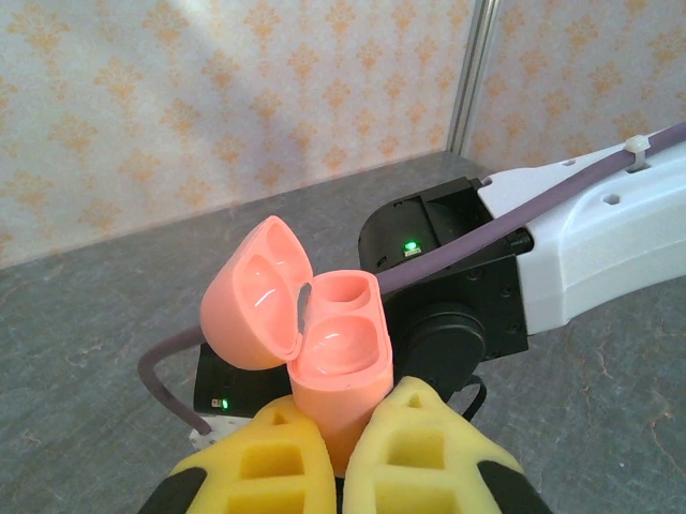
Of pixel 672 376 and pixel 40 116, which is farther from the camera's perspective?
pixel 40 116

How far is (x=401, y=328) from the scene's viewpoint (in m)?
0.172

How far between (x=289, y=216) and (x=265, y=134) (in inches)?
5.87

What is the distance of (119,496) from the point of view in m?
0.348

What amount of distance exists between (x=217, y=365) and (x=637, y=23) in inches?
32.55

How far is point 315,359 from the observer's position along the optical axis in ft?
0.281

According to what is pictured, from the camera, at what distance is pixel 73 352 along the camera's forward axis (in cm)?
46.3

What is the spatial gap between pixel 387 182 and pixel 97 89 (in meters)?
0.515

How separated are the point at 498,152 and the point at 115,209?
30.77 inches

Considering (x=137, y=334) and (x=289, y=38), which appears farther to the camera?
(x=289, y=38)

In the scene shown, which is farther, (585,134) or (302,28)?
(585,134)

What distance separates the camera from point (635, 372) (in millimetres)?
482

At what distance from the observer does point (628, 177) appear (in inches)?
6.55

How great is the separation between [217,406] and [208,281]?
39.0 centimetres

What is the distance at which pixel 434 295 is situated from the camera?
0.542ft

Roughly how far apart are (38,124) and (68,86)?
0.062 meters

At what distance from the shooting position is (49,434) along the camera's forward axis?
0.387 m

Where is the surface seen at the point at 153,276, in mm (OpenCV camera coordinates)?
(-251, 26, 574)

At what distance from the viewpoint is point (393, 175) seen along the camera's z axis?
34.42 inches

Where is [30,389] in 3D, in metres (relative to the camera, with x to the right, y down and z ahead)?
(-0.312, 0.134, 0.424)

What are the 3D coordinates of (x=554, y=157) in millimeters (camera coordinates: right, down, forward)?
(436, -201, 841)

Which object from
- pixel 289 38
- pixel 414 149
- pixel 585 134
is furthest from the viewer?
pixel 414 149

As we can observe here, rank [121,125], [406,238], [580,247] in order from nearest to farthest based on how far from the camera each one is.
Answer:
[580,247]
[406,238]
[121,125]
